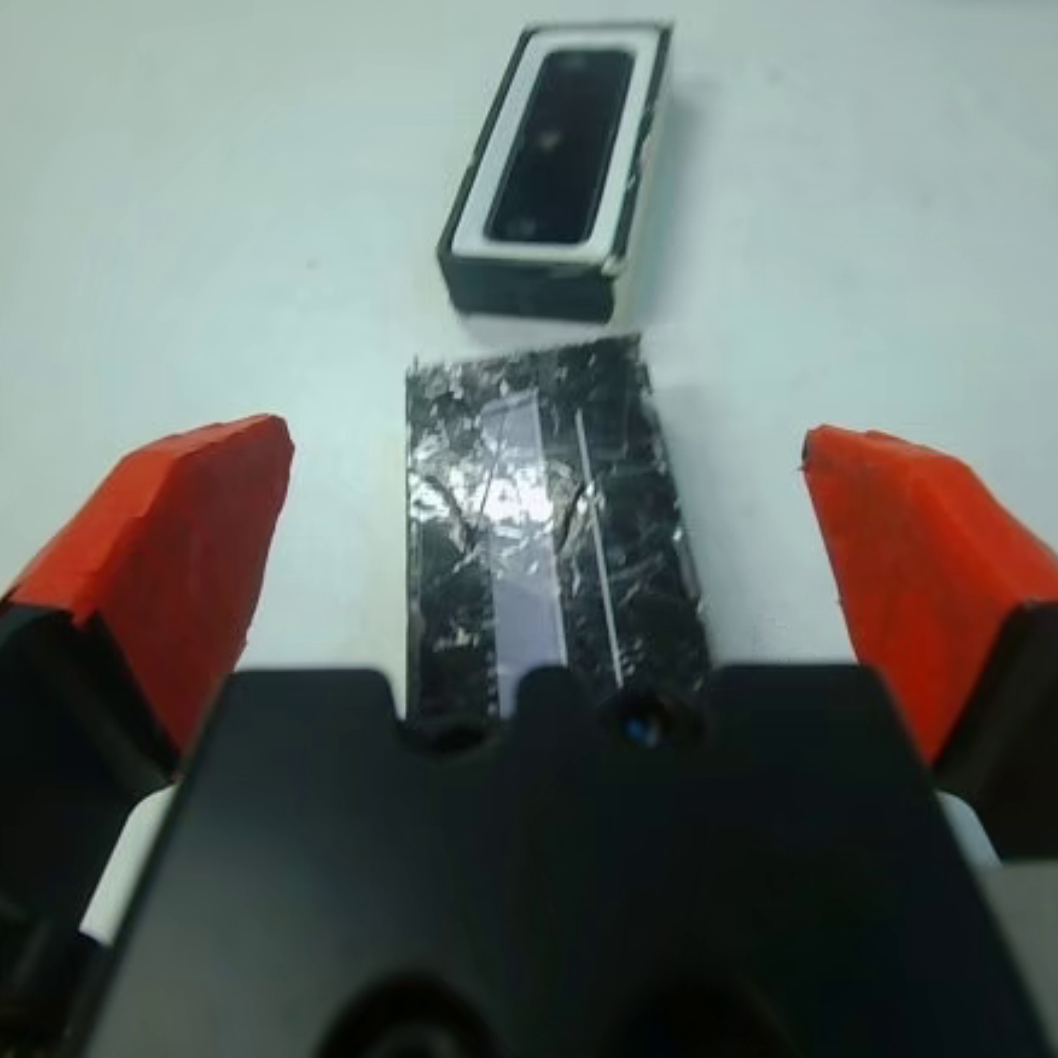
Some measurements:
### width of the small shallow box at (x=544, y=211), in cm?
approx. 4.9 centimeters

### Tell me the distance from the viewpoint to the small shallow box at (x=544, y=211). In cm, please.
approx. 18.8 centimeters

